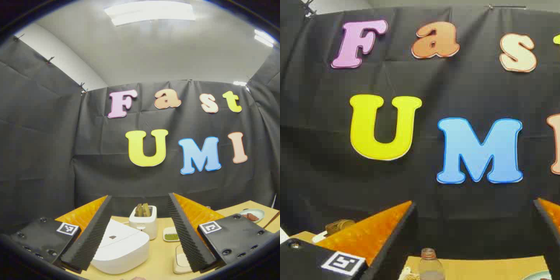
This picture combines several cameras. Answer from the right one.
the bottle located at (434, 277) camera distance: 43.8 centimeters
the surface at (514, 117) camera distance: 86.4 centimeters
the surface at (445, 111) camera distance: 92.9 centimeters
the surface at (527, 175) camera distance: 81.0 centimeters
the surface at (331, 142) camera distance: 98.5 centimeters
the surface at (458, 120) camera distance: 90.8 centimeters
